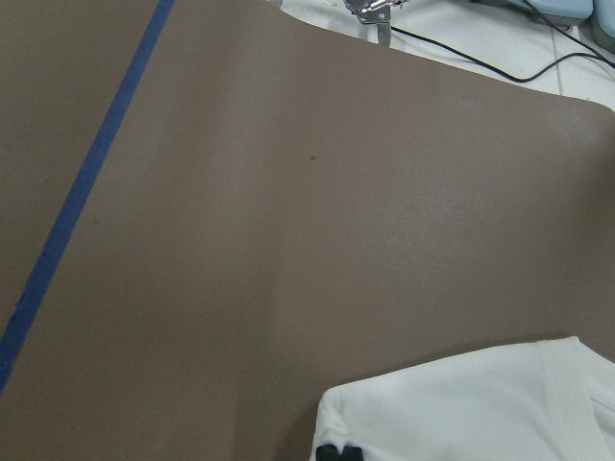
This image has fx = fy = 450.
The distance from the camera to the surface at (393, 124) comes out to 30.6 cm.
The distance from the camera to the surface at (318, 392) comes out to 22.1 cm.
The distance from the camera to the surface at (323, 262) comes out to 25.2 cm.
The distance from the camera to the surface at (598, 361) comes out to 26.1 cm.
